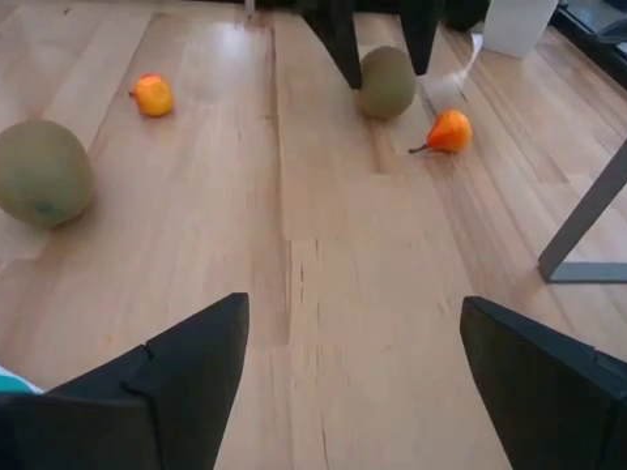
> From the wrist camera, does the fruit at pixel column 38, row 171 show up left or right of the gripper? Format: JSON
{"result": "left"}
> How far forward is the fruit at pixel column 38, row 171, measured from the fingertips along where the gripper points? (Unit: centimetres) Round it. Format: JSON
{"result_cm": 13}
